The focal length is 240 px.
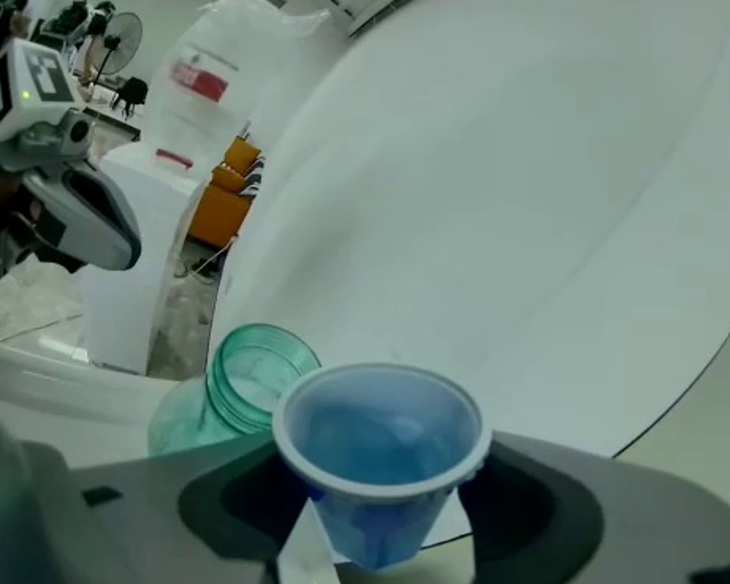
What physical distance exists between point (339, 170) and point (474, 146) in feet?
1.095

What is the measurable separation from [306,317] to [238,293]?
612mm

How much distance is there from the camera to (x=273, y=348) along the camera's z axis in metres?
0.143

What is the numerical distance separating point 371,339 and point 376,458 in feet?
0.468

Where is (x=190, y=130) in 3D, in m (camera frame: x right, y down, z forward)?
(-0.453, -0.422, 0.488)

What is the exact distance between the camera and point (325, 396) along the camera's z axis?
0.314ft

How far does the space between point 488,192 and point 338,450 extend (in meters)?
0.225

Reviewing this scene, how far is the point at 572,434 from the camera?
91 mm

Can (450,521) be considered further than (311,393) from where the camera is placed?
Yes

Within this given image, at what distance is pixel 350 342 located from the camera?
26.0cm

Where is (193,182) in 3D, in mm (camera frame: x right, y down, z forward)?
(-484, -313, 577)

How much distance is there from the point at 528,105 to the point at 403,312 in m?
0.256

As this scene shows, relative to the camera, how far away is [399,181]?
0.989 ft

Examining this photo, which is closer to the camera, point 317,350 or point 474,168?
point 474,168

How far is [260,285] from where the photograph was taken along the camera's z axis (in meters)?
0.627

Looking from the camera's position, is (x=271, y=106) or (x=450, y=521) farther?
(x=271, y=106)

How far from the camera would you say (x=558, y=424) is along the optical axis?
99 mm

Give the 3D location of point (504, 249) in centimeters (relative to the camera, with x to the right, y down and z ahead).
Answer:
(10.5, -3.4, 16.3)

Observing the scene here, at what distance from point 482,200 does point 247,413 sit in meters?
0.234

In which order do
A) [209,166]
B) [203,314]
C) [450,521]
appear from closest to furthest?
[450,521] → [209,166] → [203,314]

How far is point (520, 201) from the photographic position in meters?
0.165

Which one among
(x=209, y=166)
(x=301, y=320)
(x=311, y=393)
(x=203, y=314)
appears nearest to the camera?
(x=311, y=393)

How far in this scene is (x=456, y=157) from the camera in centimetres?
23.6
